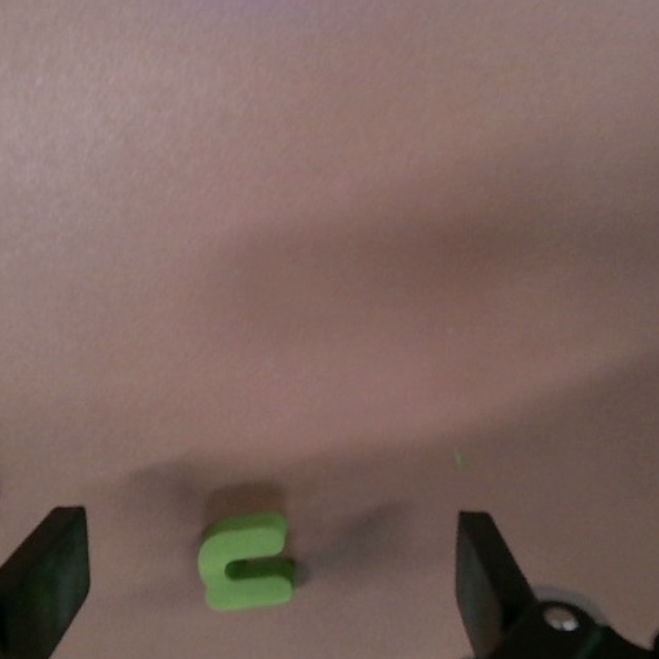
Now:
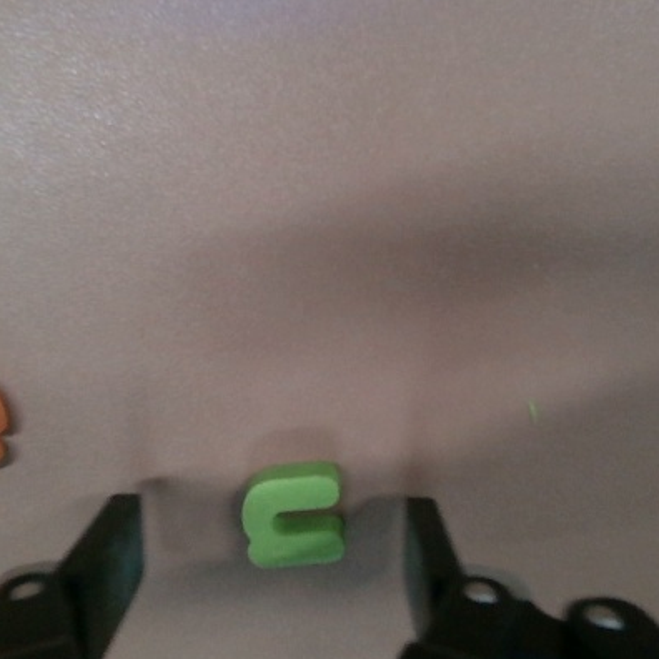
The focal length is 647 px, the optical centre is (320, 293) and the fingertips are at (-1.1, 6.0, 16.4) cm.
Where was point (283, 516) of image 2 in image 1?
[235, 563]
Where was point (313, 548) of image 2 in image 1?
[264, 592]
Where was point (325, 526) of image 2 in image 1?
[273, 572]
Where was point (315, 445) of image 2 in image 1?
[262, 497]
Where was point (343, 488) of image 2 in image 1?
[288, 535]
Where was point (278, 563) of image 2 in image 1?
[232, 606]
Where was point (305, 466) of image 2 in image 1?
[253, 518]
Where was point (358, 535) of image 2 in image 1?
[308, 576]
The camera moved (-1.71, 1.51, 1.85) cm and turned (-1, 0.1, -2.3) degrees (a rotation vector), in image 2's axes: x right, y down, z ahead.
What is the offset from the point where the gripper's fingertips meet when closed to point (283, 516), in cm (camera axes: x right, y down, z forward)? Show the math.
Same point in image 1: (235, 563)
Lens distortion: small
With the camera's turn undone = (235, 563) rotated by (1, -0.1, 2.3) degrees = (224, 546)
Parallax in x = 224 - 283 = -59 px
Pixels from centre = 224 - 320 = -96 px
Depth = (focal length · move right - pixels from centre · move ahead) / parallax = (647 · (-1.71) - (-96) · 1.85) / (-59) = (-1106.37 - (-177.6)) / (-59) = -928.77 / (-59) = 15.7 cm
Right of the camera = (x - centre x) · depth / focal length = (283 - 320) · 15.7 / 647 = -0.9 cm
Down from the camera = (y - centre y) · depth / focal length = (516 - 293) · 15.7 / 647 = 5.4 cm
Offset = (right, down, depth) - fingertips = (-0.9, 5.4, 15.7) - (-1.1, 6.0, 16.4) = (0.2, -0.6, -0.7) cm
Between the fingers? yes
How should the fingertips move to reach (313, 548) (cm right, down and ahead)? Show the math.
Same point in image 1: (264, 592)
Lens distortion: small
With the camera's turn undone = (264, 592) rotated by (1, -0.1, 2.3) degrees = (252, 576)
Parallax in x = 252 - 313 = -61 px
Pixels from centre = 252 - 320 = -68 px
Depth = (focal length · move right - pixels from centre · move ahead) / parallax = (647 · (-1.71) - (-68) · 1.85) / (-61) = (-1106.37 - (-125.8)) / (-61) = -980.57 / (-61) = 16.1 cm
Right of the camera = (x - centre x) · depth / focal length = (313 - 320) · 16.1 / 647 = -0.2 cm
Down from the camera = (y - centre y) · depth / focal length = (548 - 293) · 16.1 / 647 = 6.3 cm
Offset = (right, down, depth) - fingertips = (-0.2, 6.3, 16.1) - (-1.1, 6.0, 16.4) = (0.9, 0.3, -0.3) cm
Between the fingers? yes
